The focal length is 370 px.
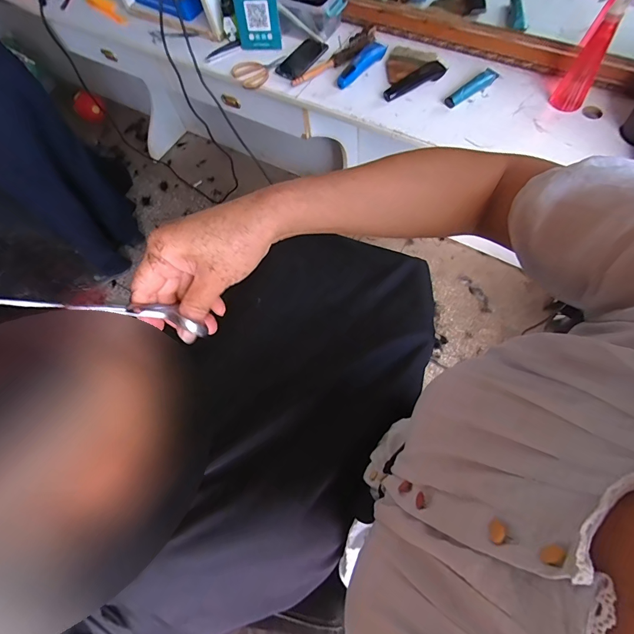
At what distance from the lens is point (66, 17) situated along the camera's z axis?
47.49 inches

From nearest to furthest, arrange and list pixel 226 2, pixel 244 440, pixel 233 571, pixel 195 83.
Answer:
pixel 233 571, pixel 244 440, pixel 226 2, pixel 195 83

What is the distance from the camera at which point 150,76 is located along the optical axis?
163.3 cm

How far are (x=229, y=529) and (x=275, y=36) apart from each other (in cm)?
116.1

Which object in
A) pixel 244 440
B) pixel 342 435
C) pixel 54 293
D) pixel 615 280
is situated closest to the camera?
pixel 615 280

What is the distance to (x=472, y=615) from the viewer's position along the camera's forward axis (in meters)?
0.181

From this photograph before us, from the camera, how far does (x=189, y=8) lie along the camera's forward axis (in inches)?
40.34

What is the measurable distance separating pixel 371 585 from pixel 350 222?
25.8 centimetres

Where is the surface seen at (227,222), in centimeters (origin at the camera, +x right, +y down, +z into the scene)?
(-6.1, -6.6, 25.2)

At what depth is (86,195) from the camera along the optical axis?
1337 mm

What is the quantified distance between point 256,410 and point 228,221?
35.7cm

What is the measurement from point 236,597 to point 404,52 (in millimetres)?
1176

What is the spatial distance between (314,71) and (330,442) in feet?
3.049

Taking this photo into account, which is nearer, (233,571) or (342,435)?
(233,571)

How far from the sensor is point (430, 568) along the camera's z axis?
212 mm

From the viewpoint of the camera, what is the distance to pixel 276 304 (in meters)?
0.737

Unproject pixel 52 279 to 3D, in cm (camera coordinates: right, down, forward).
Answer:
(-16.9, -2.4, 23.7)

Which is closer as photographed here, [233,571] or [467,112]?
[233,571]

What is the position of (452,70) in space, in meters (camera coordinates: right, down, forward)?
(0.344, -0.622, 0.899)

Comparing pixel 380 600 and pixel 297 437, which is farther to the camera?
pixel 297 437

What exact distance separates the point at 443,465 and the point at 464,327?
1.283m

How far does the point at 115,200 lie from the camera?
1.483 meters

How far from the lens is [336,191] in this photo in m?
0.270
